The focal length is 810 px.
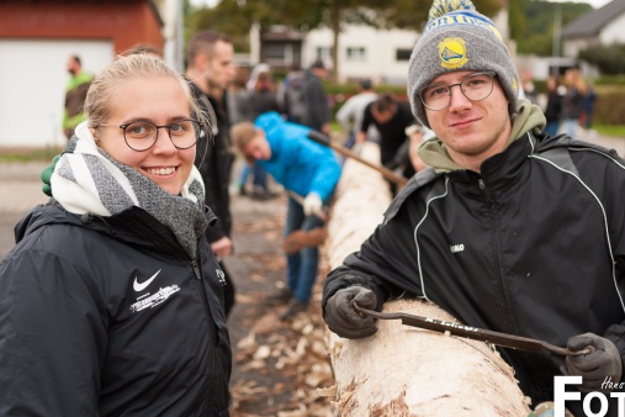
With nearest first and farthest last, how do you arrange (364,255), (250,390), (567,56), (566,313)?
(566,313)
(364,255)
(250,390)
(567,56)

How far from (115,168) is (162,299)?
40cm

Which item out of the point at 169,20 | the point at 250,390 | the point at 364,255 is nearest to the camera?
the point at 364,255

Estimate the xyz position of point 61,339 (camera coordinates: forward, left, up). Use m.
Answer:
(2.07, 0.64, -0.33)

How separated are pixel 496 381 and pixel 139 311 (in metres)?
1.10

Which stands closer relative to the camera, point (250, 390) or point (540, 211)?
point (540, 211)

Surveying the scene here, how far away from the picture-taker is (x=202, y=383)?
241 centimetres

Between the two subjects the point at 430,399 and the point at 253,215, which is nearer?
the point at 430,399

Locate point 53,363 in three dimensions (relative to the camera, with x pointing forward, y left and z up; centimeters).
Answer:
(205, 65, -39)

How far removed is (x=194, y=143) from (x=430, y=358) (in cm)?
102

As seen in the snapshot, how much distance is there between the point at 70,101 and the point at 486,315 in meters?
4.14

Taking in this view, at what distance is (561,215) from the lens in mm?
2565

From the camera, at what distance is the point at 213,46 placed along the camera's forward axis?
5743mm

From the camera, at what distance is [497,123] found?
2749mm

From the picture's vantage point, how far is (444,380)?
7.89 ft

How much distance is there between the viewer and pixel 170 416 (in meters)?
2.33

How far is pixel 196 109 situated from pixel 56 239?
26.1 inches

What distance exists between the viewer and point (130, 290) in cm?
226

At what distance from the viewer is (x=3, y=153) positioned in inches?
764

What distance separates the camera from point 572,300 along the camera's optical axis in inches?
101

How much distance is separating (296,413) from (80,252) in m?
3.27

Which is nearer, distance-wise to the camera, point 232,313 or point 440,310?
point 440,310

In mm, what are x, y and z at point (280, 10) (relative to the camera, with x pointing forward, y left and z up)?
(40927, 1617, 9991)
